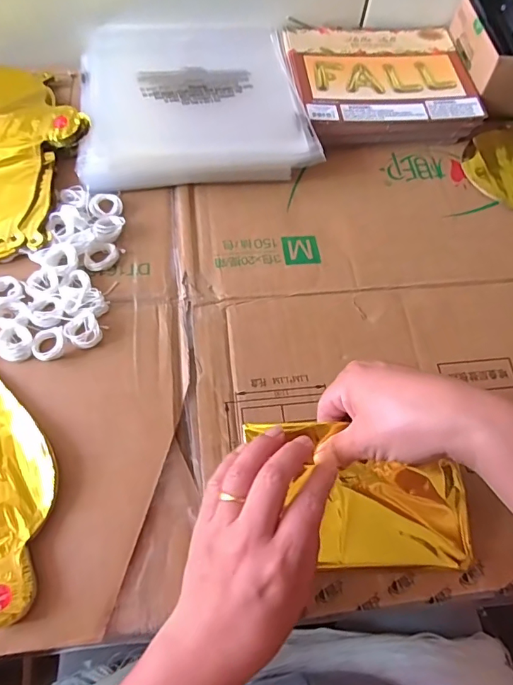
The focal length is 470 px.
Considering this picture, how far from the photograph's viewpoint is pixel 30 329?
38.4 centimetres

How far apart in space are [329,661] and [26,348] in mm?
417

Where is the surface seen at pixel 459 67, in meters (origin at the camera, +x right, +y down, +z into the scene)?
(0.230, -0.311, 0.534)

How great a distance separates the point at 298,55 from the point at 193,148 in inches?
7.18

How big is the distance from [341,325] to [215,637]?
25.2 centimetres

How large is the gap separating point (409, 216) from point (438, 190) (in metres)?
0.05

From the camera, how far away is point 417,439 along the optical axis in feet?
0.91

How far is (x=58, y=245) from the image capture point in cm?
41.9

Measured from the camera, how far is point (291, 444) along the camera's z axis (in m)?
0.30

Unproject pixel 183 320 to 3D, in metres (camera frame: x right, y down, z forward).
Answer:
(-0.062, -0.019, 0.404)

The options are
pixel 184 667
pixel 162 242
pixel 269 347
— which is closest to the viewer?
pixel 184 667

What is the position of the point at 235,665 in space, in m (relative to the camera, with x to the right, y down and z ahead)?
(-0.011, 0.173, 0.252)

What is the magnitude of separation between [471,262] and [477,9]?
0.30 metres

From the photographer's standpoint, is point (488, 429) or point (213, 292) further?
point (213, 292)

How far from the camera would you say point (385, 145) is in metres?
0.51

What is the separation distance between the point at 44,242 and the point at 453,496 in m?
0.39

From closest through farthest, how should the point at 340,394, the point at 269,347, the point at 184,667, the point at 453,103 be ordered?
1. the point at 184,667
2. the point at 340,394
3. the point at 269,347
4. the point at 453,103

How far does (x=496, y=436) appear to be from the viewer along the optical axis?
0.26 metres

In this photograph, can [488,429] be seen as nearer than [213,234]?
Yes

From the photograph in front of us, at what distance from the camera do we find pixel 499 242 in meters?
0.46

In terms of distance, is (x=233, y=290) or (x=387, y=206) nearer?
(x=233, y=290)

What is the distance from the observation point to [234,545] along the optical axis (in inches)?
10.53

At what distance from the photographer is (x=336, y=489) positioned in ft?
1.12
